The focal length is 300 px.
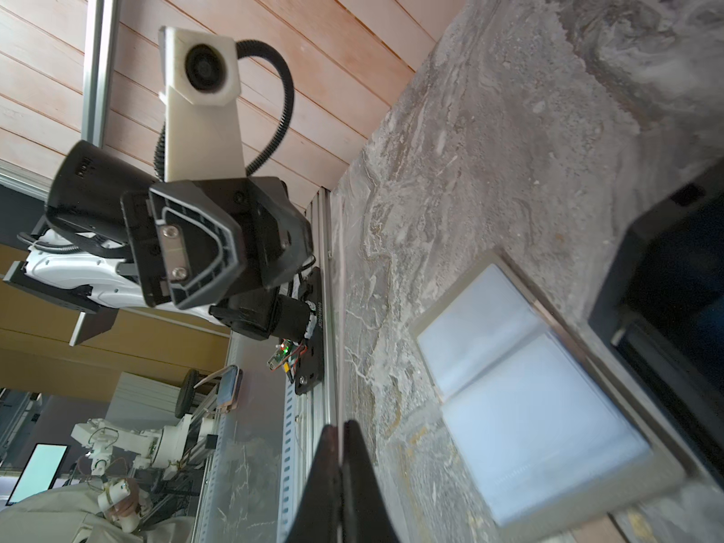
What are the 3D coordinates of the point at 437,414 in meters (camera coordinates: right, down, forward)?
(0.060, 0.110, 0.257)

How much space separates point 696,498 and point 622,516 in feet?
0.097

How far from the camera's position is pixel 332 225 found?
0.564 m

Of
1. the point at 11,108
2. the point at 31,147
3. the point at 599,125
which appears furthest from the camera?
the point at 31,147

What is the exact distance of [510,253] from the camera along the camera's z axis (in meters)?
0.252

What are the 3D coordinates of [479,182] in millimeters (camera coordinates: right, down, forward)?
(111, -81, 301)

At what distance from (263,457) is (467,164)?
1.642ft

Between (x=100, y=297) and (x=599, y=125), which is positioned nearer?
(x=599, y=125)

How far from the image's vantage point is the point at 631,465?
0.527 feet

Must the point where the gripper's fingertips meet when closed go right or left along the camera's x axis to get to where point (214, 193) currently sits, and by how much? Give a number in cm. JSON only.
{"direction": "left", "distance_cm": 7.9}

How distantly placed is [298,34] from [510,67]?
0.347 m

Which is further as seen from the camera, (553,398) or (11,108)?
(11,108)

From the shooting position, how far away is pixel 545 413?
189mm

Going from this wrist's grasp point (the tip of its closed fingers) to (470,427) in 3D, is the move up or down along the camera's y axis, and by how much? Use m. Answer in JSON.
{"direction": "down", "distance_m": 0.052}

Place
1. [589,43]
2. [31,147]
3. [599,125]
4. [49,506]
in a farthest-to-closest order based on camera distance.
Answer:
1. [49,506]
2. [31,147]
3. [589,43]
4. [599,125]

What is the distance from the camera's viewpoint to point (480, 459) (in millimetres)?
208

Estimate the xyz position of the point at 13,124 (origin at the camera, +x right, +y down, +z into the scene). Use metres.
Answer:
(-0.652, -0.259, 0.506)

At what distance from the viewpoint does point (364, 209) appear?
47.6 centimetres

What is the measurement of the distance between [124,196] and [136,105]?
20.64 inches

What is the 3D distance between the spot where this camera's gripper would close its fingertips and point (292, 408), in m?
0.403

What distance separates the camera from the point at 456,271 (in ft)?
0.951

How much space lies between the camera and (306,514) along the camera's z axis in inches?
2.40

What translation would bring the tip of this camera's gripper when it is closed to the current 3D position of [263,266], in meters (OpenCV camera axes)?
(-0.053, -0.052, 0.089)

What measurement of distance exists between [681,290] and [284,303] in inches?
15.90

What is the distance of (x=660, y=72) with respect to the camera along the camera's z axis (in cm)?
20.6

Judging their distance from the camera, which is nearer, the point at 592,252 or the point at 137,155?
the point at 592,252

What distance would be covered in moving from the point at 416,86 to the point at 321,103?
7.41 inches
